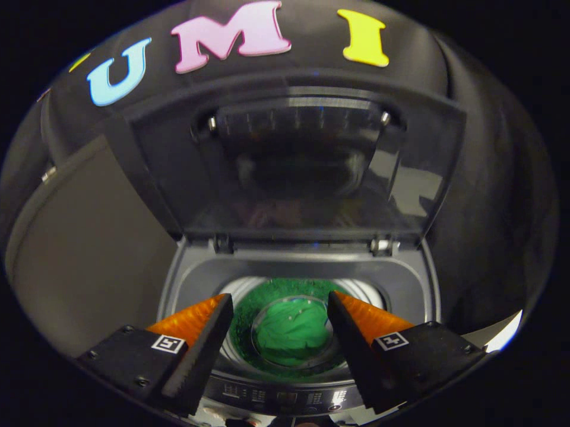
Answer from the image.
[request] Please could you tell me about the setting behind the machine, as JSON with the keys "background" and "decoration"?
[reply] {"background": "dark surface", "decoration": "colourful letters"}
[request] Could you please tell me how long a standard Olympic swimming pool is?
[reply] A standard Olympic swimming pool is 50 metres long.
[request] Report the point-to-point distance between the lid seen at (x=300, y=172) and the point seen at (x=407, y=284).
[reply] about 0.252 m
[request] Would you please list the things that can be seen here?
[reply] An open top-loading machine with a dark lid, a green item inside it, colourful letters and two gripper fingers.
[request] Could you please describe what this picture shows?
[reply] A gripper with two orange and black fingers is held over an open top-loading machine with something green inside, and colourful letters are on the dark surface behind it.
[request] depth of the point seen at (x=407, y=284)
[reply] about 0.234 m
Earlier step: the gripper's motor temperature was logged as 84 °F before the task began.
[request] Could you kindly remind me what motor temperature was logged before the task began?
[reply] 84 °F
